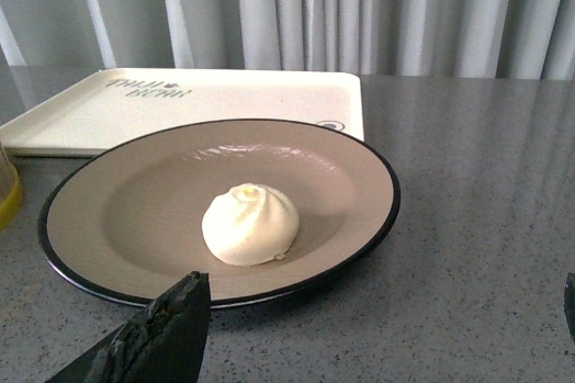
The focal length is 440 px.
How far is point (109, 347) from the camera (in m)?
0.072
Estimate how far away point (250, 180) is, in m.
0.351
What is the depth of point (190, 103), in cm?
56.7
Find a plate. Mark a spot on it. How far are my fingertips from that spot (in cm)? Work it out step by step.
Where the fingertips would meet: at (377, 285), depth ≈ 10.0 cm
Plate: at (119, 226), depth ≈ 28.0 cm
Ahead = object depth - fingertip depth = 28.0 - 10.0 = 18.0 cm
Right of the fingertips ≈ -15.2 cm
Down from the fingertips ≈ 0.3 cm
Distance = √(ahead² + right² + down²) = √(18.0² + (-15.2)² + 0.3²) = 23.6 cm
